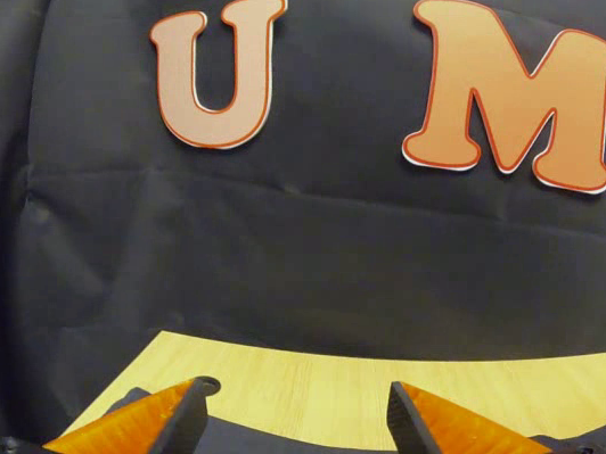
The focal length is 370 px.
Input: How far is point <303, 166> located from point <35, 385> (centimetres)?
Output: 87.7 centimetres.
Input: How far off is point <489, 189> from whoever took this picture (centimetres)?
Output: 48.3 centimetres.
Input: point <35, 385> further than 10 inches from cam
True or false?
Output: True.
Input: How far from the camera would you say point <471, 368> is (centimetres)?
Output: 60.6 centimetres.
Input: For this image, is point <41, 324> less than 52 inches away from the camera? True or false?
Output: True.
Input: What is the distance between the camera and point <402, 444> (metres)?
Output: 0.115 metres.
